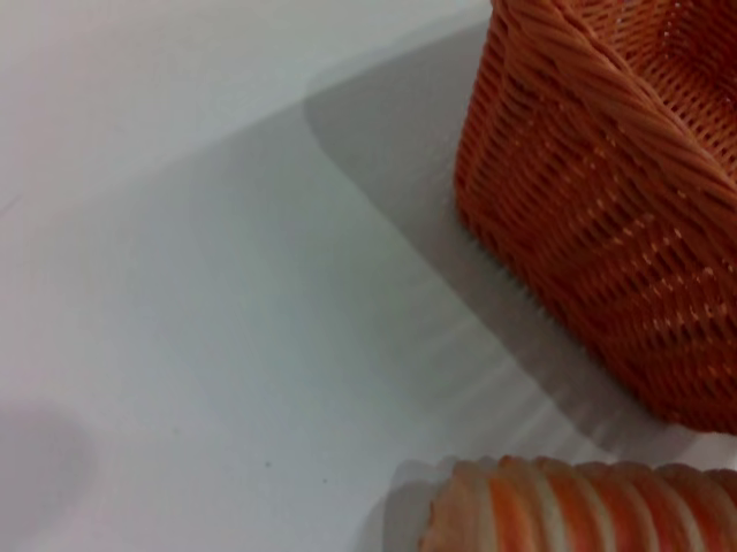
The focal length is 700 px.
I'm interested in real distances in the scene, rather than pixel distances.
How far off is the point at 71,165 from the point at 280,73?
9.7 cm

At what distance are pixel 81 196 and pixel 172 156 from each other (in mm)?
35

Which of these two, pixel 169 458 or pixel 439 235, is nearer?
pixel 169 458

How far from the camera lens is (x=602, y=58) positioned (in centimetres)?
18.9

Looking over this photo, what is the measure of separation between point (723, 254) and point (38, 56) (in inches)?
8.80

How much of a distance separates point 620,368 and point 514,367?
1.48 inches

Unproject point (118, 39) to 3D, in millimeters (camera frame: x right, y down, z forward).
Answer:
(-89, -88, 259)

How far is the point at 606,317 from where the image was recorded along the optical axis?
240mm

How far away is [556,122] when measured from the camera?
209 mm

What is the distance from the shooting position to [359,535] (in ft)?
0.647

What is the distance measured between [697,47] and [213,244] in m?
0.312

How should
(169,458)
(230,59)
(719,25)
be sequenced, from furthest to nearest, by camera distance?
(719,25) → (230,59) → (169,458)

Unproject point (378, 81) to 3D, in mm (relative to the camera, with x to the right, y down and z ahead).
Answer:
(8, -87, 307)

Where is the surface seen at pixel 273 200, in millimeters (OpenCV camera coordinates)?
(-31, -28, 248)

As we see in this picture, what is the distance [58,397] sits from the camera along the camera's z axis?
0.185 m

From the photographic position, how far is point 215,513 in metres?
0.185

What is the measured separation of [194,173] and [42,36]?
7.2cm

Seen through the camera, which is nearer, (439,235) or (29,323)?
(29,323)

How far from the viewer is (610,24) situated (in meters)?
0.336

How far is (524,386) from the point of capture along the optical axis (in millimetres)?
248

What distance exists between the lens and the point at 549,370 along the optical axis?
0.257m

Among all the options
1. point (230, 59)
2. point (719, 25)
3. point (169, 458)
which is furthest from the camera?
point (719, 25)

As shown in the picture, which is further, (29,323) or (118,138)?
(118,138)
